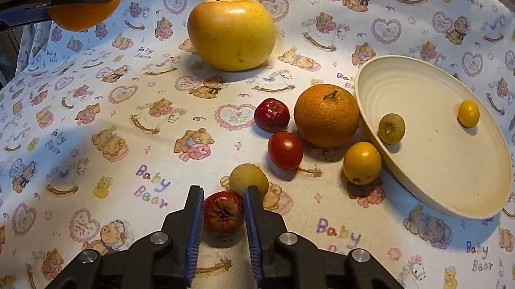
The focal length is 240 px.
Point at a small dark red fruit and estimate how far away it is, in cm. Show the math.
Pixel: (271, 116)
Opposite edges: (256, 107), (288, 123)
Apparent size = sqrt((288 - 256)**2 + (123 - 107)**2) = 36 px
Real size ~ 2.7 cm
Distance = focal length * real size / apparent size = 240 * 2.7 / 36 = 18.0 cm
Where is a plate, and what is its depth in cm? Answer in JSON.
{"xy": [420, 91], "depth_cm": 19.4}
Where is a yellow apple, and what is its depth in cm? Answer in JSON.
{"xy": [232, 31], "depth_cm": 20.1}
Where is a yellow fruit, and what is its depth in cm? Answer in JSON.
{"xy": [361, 159], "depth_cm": 13.3}
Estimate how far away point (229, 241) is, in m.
0.130
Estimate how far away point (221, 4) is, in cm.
20.3
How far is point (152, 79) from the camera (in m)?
0.255
